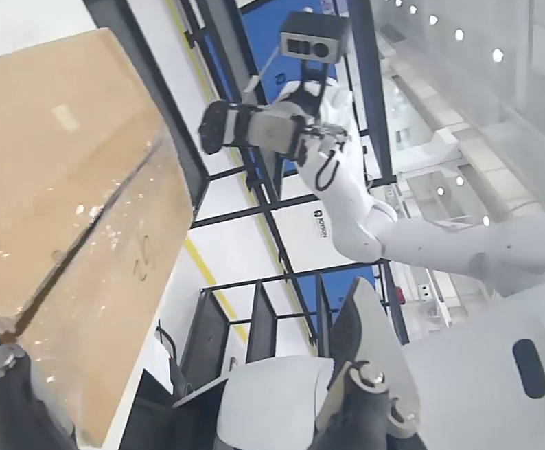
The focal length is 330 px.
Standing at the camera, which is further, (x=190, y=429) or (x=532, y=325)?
(x=190, y=429)

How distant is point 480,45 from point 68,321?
587.2 centimetres

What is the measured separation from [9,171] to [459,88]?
19.124ft

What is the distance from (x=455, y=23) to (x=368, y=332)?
19.887 feet

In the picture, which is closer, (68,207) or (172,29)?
(68,207)

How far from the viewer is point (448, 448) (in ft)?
1.297

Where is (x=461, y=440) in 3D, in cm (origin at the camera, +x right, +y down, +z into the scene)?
(21.7, 24.4, 38.9)

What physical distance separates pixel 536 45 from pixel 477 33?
0.823 metres

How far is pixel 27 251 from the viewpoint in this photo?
16.4 centimetres

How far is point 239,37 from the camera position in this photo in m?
1.130

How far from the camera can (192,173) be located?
1.345m

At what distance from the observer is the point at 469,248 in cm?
61.5

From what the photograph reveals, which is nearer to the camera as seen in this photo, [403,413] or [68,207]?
[403,413]

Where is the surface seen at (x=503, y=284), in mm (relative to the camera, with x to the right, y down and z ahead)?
(358, 95, 584)

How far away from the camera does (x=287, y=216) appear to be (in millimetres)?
3712

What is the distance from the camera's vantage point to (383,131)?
99.8 cm

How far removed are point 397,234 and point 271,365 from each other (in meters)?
0.334

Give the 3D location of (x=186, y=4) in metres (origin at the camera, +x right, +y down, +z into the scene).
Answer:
(-0.682, -1.775, 2.715)

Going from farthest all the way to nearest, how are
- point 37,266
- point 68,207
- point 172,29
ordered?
1. point 172,29
2. point 68,207
3. point 37,266

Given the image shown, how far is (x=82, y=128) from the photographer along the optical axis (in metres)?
0.243

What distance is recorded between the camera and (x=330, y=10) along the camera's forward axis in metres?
2.766

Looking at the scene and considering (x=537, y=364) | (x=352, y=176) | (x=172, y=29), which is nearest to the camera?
(x=537, y=364)

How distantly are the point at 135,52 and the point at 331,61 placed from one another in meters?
0.980
